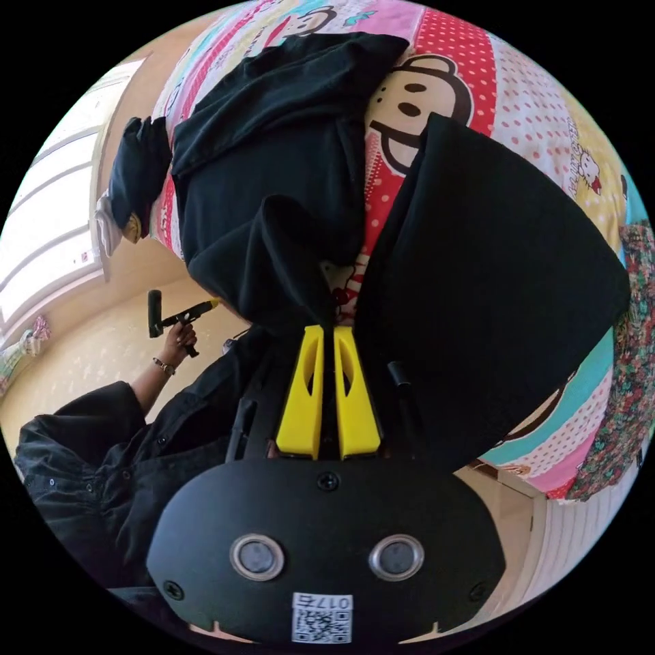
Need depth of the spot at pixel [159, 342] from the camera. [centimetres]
About 93.7 cm.
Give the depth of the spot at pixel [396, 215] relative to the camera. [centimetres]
About 15.4 cm.
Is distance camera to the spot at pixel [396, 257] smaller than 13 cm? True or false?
False.
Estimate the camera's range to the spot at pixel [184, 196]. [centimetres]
About 29.3 cm.
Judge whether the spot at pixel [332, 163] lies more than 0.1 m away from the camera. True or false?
True.
